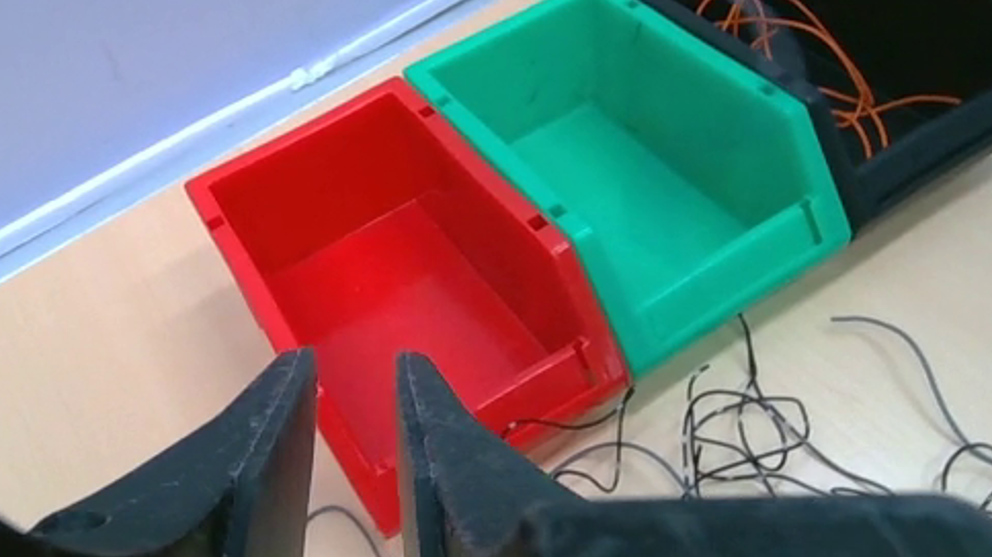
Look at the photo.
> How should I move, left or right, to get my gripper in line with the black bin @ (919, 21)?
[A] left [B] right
B
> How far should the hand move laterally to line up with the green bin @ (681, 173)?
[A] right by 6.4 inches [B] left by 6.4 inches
A
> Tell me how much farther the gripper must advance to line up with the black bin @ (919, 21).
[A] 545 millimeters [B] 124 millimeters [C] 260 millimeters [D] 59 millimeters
C
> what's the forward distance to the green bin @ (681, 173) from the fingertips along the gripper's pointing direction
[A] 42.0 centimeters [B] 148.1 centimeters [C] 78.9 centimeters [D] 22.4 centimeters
D
